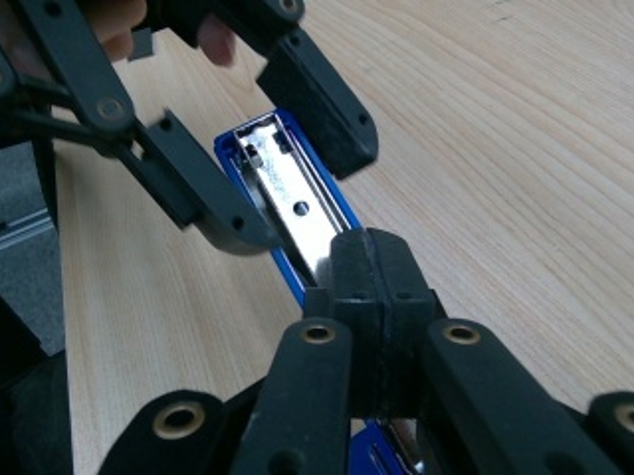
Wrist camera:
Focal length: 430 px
### What's the z-distance of point (209, 313) from the camera, in centimetres?
17.6 centimeters

### What's the depth to point (147, 149), in centimetres?
10.0 centimeters

### Which one is more distant from the lens: point (296, 105) or point (48, 236)?
Point (48, 236)

### hey which is further back, point (28, 228) or point (421, 187)
Point (28, 228)

### If you measured straight from point (296, 105) to point (209, 313) with a ruler, what would you get, in centimetres?
9.6 centimeters

